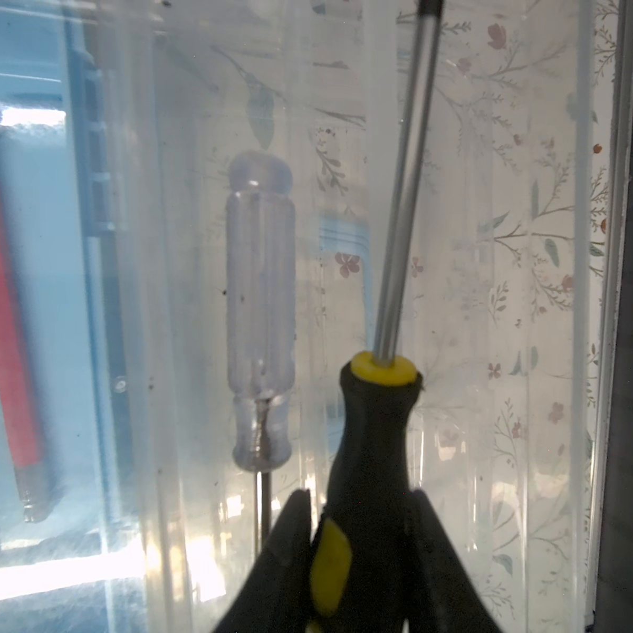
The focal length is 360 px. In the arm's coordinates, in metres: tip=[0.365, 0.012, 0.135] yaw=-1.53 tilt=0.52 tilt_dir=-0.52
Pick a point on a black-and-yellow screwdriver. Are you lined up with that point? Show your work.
Black-and-yellow screwdriver: pixel (375, 574)
Spot straight below the gripper: (355, 511)
Error right in the picture ≈ -0.004 m
Error up in the picture ≈ 0.003 m
Picture right, in the arm's axes = (cos(yaw), sin(yaw)) = (cos(-1.53), sin(-1.53)) = (0.041, -0.999)
Picture up, in the arm's axes = (-sin(yaw), cos(yaw)) = (0.999, 0.041)
Move = error right · picture right + error up · picture up = -0.004 · (0.041, -0.999) + 0.003 · (0.999, 0.041) = (0.003, 0.004) m
Goal = tip + move = (0.365, 0.012) + (0.003, 0.004) = (0.368, 0.016) m
Length of the move = √(0.003² + 0.004²) = 0.005 m
Lined up (within 0.02 m)? 0.005 < 0.02, so yes
